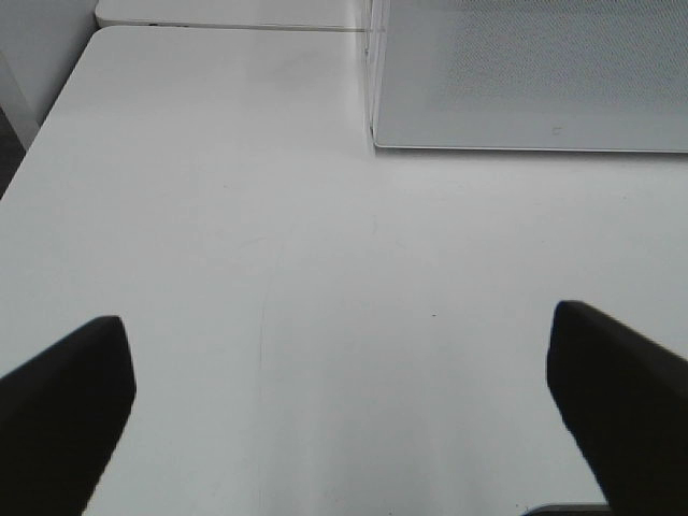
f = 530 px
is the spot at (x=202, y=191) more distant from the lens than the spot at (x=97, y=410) yes
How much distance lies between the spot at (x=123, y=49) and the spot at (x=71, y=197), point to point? 256mm
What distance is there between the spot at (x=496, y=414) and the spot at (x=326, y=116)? 356mm
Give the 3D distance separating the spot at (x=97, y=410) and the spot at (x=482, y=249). 398mm
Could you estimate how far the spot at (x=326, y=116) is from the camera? 584mm
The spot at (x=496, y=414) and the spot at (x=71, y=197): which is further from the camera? the spot at (x=71, y=197)
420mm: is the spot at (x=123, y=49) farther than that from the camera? yes
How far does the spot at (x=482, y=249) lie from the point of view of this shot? 464mm
